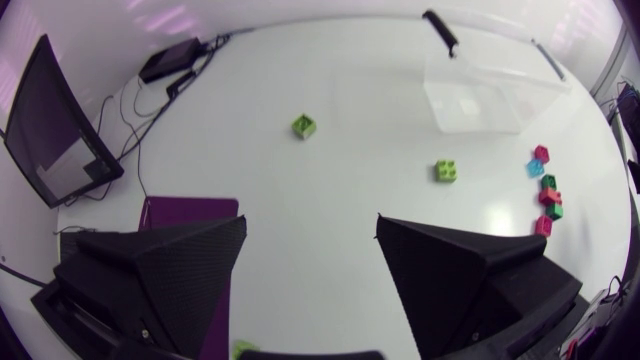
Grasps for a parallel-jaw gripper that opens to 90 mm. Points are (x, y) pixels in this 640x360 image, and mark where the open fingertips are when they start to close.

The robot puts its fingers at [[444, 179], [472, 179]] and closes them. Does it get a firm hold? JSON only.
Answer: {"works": false, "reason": "finger_hits_object"}

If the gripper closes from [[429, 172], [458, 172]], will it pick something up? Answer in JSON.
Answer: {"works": true}

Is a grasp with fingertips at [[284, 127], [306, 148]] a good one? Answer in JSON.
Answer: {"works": false, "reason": "slips"}

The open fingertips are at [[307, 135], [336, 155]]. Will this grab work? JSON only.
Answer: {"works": false, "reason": "finger_hits_object"}

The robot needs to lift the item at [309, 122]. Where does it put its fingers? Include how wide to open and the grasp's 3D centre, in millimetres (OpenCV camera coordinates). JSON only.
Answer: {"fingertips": [[289, 140], [316, 116]], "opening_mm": 70, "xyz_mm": [-14, -64, 411]}

